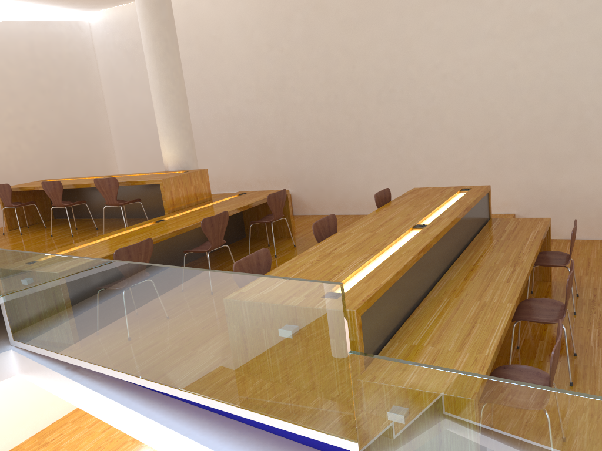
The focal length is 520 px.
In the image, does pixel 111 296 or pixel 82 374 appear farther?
pixel 82 374

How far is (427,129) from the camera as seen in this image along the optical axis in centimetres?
661

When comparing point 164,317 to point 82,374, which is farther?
point 82,374

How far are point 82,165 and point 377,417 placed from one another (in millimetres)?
8052

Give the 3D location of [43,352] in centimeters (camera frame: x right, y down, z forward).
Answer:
(-195, 96, 395)

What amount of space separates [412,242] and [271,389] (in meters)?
1.35

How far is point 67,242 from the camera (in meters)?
5.98

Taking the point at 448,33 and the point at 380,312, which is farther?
the point at 448,33

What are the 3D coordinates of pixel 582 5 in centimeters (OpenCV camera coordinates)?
(296, -231, 548)

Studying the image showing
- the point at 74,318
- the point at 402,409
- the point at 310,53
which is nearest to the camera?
the point at 402,409

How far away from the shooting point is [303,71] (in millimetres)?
7270

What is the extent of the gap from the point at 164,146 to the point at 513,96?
4.23m

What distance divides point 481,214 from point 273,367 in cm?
288

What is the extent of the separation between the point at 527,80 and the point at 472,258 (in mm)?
3040

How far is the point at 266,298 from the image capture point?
2.50 metres

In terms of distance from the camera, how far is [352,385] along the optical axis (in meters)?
2.33

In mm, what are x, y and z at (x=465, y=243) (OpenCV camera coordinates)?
(1325, 149, 4204)

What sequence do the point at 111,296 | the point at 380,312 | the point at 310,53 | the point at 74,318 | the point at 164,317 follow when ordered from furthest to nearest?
the point at 310,53 > the point at 74,318 > the point at 111,296 > the point at 164,317 > the point at 380,312

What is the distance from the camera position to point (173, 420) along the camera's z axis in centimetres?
322

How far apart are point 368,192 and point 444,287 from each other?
3936 millimetres

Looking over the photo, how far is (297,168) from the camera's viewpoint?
303 inches

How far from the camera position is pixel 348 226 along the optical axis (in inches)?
158

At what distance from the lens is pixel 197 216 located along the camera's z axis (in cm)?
530
